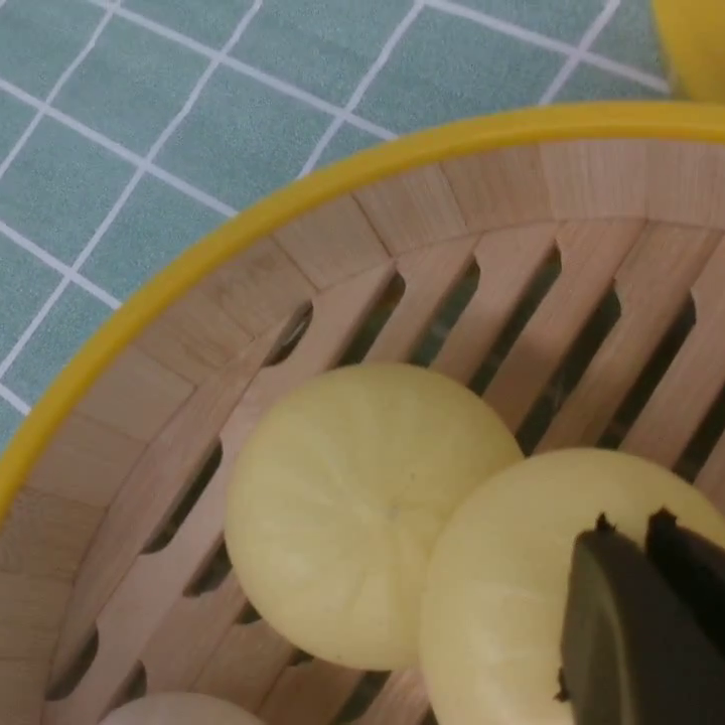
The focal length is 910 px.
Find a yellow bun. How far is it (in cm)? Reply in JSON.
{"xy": [374, 446], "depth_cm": 15.5}
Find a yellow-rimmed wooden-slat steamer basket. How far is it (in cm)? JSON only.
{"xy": [624, 258], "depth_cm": 18.2}
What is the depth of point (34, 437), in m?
0.177
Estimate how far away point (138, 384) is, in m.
0.187
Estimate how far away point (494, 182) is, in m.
0.175
